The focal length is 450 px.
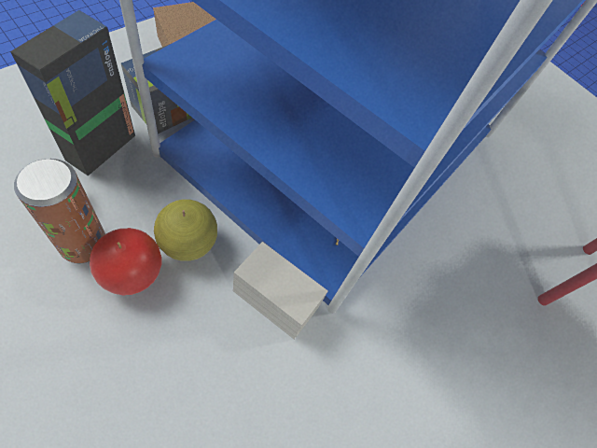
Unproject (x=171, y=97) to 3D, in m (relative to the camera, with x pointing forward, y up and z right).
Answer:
(0.466, 0.132, -0.133)

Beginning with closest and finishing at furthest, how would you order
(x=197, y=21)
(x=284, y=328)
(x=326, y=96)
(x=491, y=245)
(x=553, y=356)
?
(x=326, y=96), (x=284, y=328), (x=553, y=356), (x=491, y=245), (x=197, y=21)

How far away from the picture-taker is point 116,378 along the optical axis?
18.05 inches

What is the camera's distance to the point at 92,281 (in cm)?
50.4

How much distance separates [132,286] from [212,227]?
0.341 ft

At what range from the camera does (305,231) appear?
1.823ft

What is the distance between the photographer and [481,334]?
1.778 feet

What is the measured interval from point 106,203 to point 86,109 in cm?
11.6

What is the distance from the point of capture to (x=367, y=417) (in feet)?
1.561

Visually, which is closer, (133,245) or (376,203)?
(376,203)

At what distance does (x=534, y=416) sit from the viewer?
503 millimetres

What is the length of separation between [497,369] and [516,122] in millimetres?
417

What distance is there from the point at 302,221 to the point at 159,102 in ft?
0.786

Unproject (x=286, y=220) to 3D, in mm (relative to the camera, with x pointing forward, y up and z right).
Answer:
(559, 4, -15)

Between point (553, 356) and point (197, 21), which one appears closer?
point (553, 356)

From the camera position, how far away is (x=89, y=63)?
0.466 m

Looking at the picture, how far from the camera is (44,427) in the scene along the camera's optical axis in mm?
428
